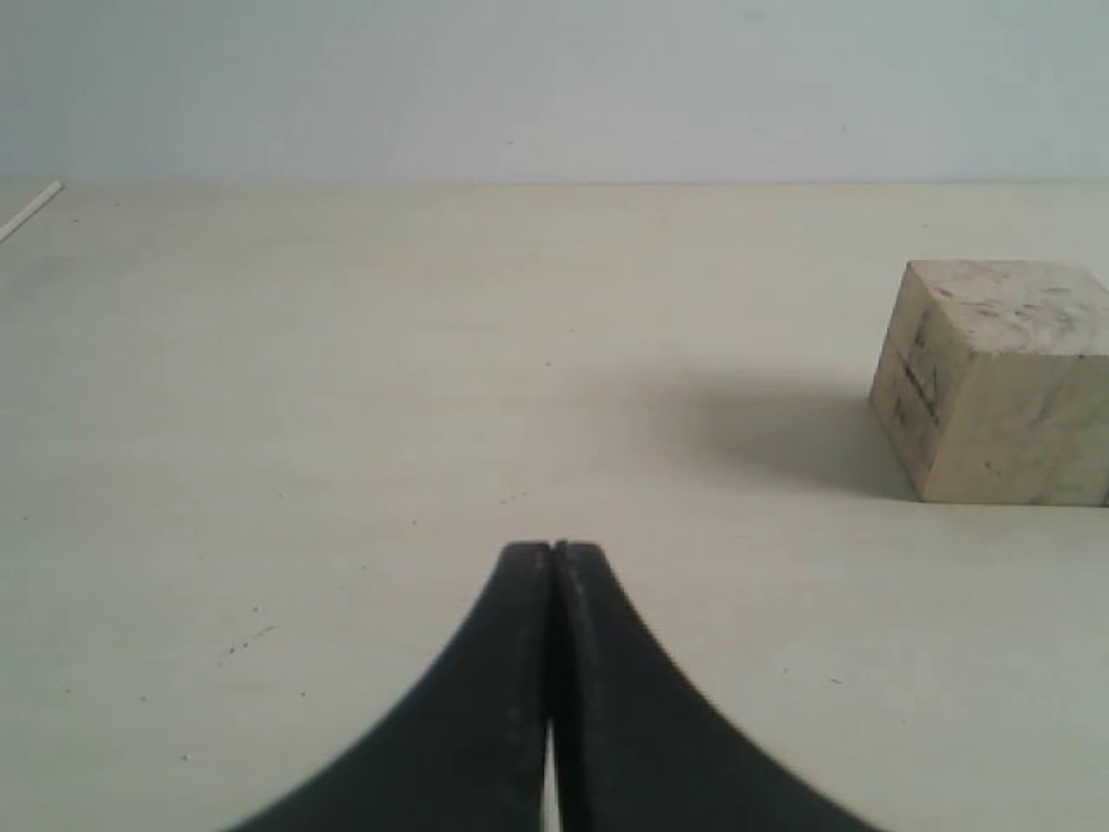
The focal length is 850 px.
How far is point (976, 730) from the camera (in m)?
0.28
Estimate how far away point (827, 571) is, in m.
0.34
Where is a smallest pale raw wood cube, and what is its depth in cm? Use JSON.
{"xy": [992, 380], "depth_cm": 32.6}
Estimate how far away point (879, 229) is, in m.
0.60
